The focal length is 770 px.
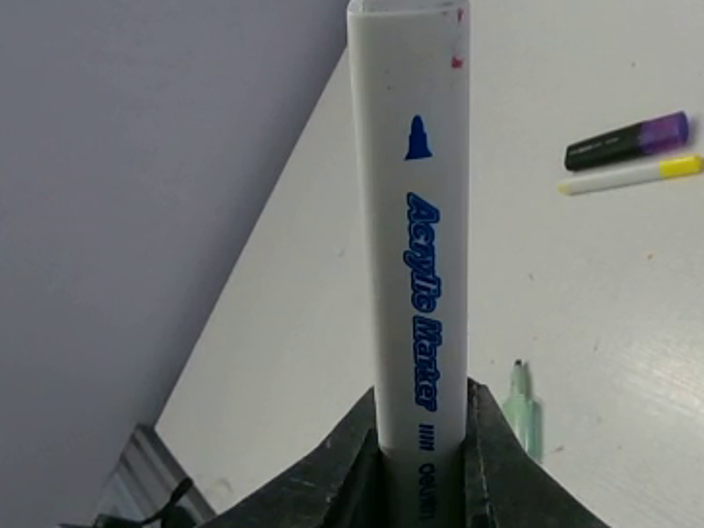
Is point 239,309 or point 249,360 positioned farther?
point 239,309

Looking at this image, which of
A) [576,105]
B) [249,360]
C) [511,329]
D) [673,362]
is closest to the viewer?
[673,362]

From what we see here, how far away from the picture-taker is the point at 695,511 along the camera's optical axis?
0.42 metres

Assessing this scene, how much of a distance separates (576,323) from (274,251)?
486mm

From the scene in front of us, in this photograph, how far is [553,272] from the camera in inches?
23.06

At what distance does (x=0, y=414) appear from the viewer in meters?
0.97

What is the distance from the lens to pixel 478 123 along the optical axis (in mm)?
737

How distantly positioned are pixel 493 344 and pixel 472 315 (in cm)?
4.3

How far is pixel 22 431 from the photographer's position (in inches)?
38.76

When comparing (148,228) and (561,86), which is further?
(148,228)

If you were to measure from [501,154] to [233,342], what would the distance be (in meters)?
0.42

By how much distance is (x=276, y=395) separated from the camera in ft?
2.71

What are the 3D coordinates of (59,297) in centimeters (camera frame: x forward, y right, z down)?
(96.9, -34.9, 4.2)

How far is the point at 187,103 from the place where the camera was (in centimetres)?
99.1

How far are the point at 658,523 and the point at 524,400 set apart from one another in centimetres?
13.7

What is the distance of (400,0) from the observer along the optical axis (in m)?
0.08

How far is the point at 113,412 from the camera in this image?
1032mm

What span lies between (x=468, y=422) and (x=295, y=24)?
0.98 meters

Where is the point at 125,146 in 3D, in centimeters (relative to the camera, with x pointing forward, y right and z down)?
(96.7, -26.9, -14.0)

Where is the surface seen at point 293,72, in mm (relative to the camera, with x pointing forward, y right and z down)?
(1046, -74, -253)

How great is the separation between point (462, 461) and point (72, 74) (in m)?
0.91

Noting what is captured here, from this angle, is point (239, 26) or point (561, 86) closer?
point (561, 86)

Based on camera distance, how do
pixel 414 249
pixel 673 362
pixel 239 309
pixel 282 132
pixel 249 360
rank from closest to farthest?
pixel 414 249
pixel 673 362
pixel 249 360
pixel 239 309
pixel 282 132
